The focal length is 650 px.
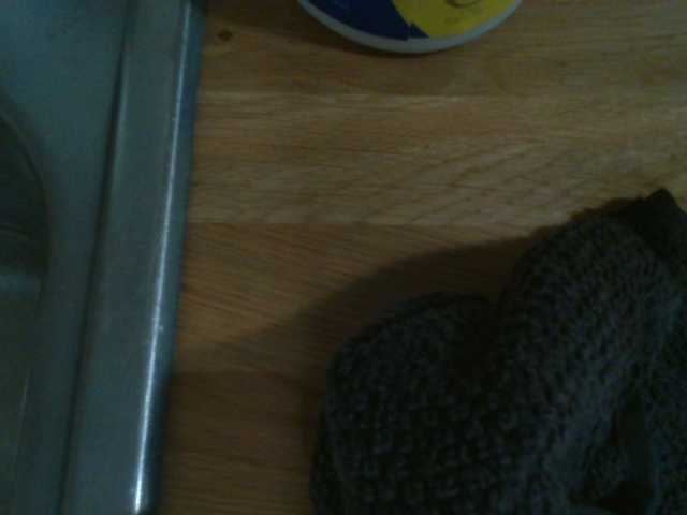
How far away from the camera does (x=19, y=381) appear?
210mm

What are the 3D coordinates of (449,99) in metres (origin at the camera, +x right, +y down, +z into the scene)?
(0.040, -0.058, 0.248)

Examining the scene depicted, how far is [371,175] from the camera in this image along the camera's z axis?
0.779 ft

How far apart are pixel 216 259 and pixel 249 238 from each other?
13 mm

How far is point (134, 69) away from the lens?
9.45 inches

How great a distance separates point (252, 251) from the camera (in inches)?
8.96

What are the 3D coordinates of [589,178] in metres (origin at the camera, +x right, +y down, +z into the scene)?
(0.089, -0.027, 0.239)

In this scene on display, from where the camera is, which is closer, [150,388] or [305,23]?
[150,388]

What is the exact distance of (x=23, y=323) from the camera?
0.705 feet

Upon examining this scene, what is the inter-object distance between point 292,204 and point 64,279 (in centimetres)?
8.0

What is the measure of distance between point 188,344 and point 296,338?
0.036m

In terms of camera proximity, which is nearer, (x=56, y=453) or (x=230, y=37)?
(x=56, y=453)

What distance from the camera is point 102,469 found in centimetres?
19.6

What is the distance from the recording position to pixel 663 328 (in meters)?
0.197

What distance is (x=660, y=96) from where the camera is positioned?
25.1 centimetres

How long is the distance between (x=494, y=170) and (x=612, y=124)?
0.162 ft

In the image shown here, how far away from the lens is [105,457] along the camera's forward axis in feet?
0.646

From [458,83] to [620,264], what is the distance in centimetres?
9.7

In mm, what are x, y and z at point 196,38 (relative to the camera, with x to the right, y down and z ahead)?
(-56, -80, 247)

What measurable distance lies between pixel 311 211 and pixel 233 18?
0.085 metres
